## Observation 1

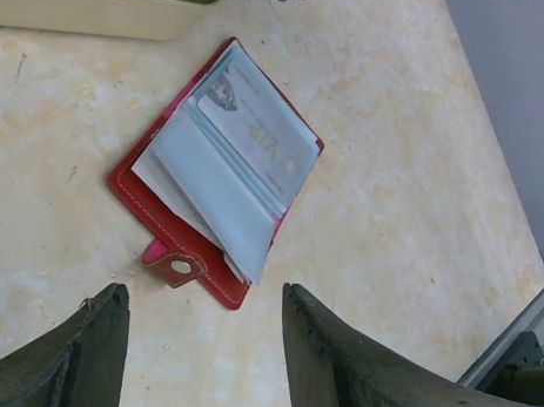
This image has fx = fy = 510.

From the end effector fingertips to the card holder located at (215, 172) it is 15 centimetres.
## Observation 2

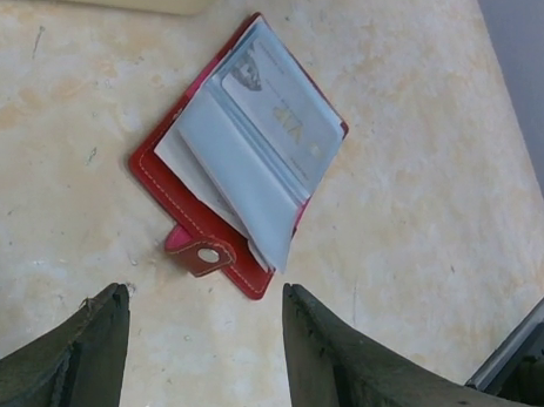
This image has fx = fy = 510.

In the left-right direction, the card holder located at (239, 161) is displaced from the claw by 2 centimetres right.
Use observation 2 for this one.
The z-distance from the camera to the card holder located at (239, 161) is 28 centimetres.
